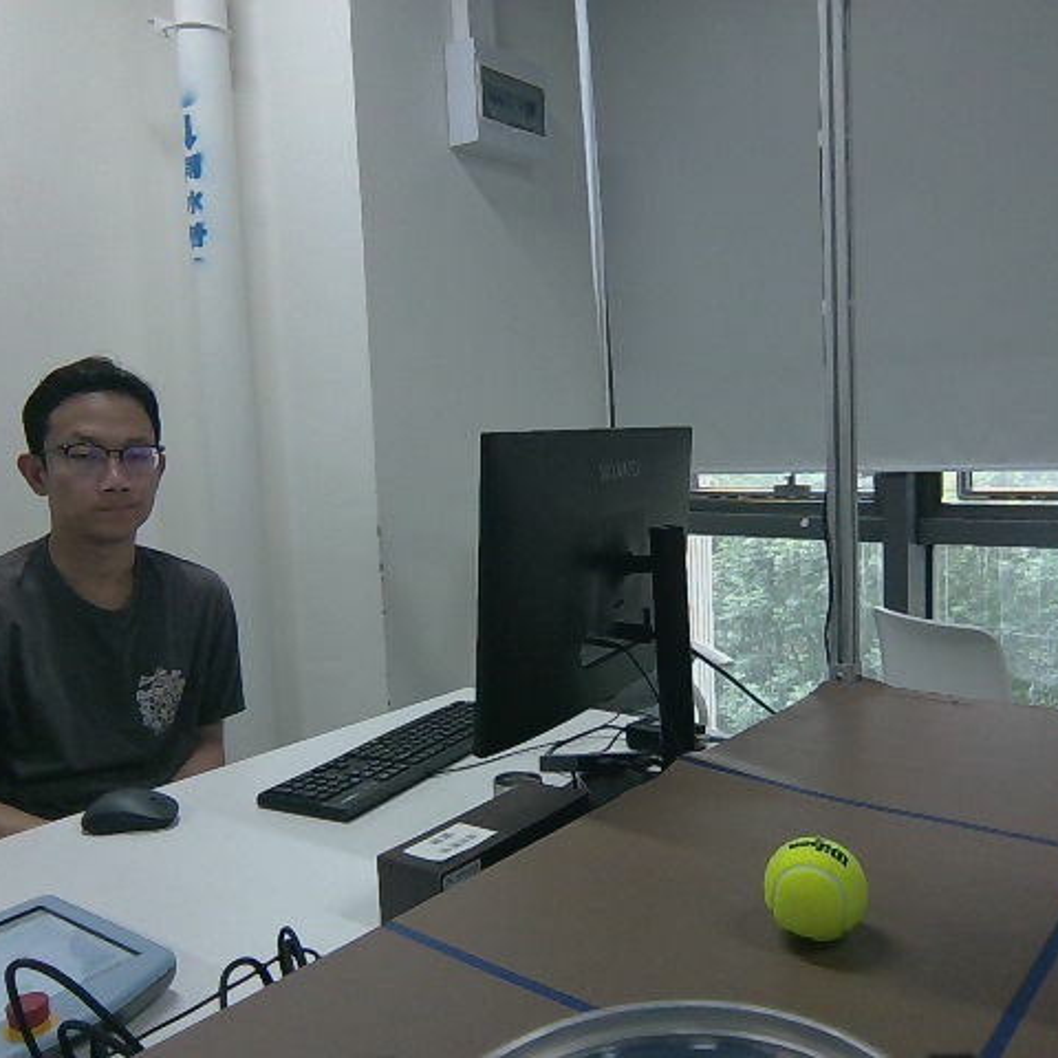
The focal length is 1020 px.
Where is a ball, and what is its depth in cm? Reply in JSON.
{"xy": [816, 882], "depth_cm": 66.8}
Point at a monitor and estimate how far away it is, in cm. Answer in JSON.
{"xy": [580, 600], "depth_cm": 113.0}
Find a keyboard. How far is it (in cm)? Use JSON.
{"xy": [351, 783], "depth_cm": 124.7}
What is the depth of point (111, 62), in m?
2.19
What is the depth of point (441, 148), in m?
2.32
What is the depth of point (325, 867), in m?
1.05
